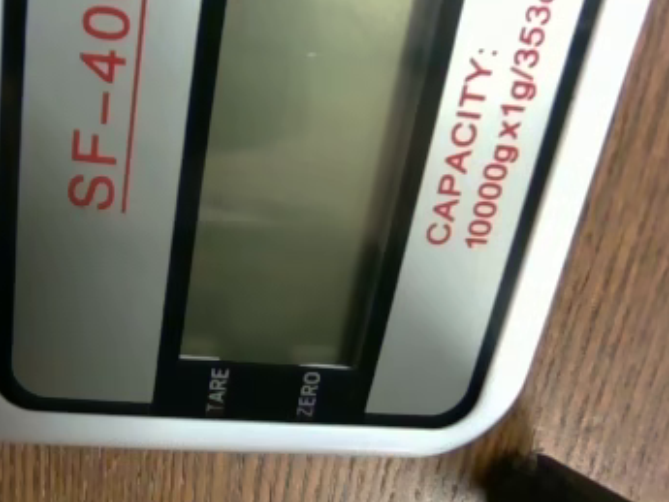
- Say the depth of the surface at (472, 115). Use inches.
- 2.6 inches
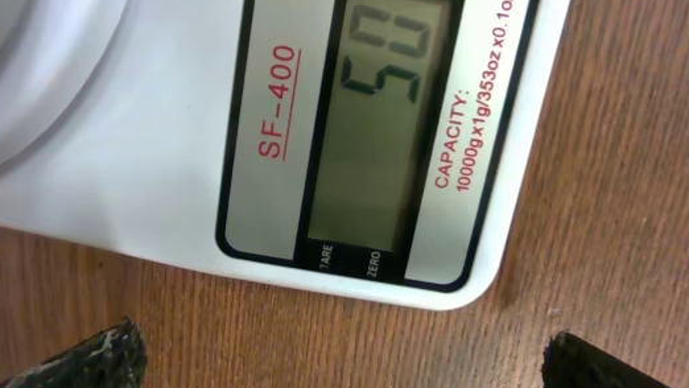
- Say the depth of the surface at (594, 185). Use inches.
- 4.0 inches
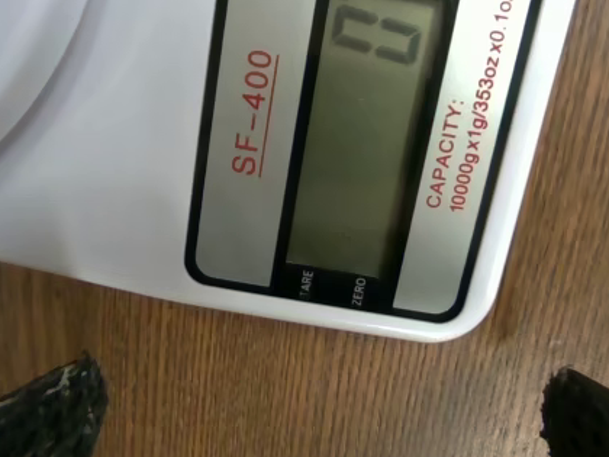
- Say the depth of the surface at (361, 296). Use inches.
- 3.7 inches
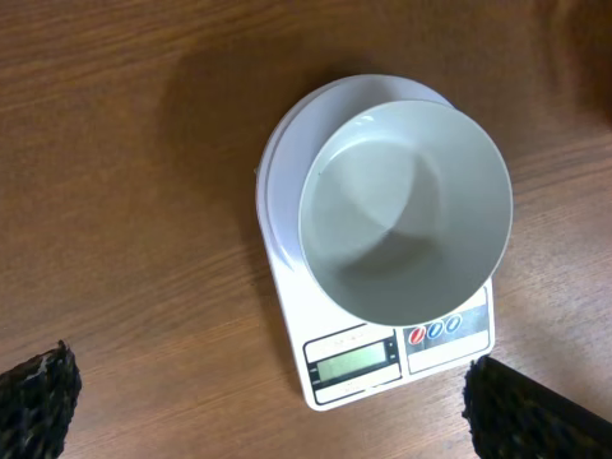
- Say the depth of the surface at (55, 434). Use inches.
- 3.2 inches
